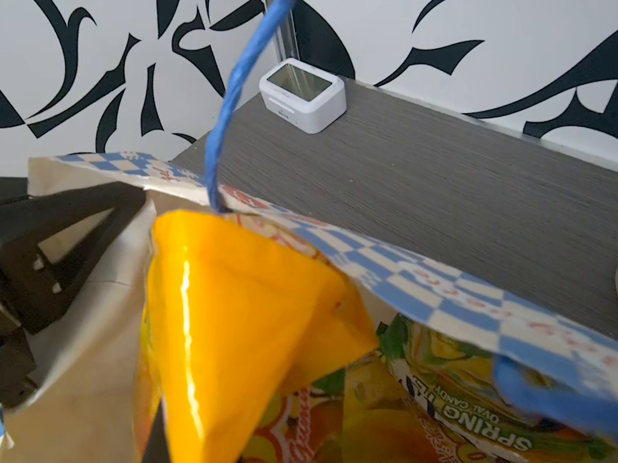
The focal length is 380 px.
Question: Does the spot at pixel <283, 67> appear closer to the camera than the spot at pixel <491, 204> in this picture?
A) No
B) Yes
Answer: A)

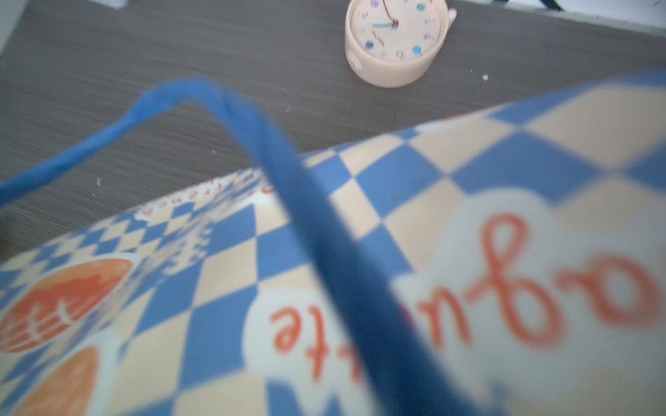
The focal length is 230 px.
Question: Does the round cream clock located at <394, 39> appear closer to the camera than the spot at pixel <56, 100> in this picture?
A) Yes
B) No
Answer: A)

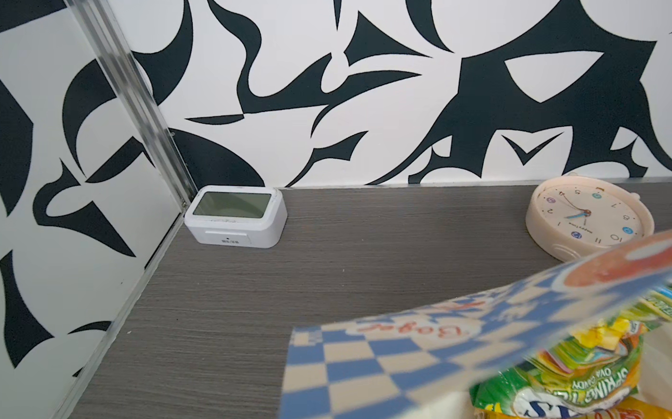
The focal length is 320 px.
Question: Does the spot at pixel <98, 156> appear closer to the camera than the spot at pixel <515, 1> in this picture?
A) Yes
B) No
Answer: B)

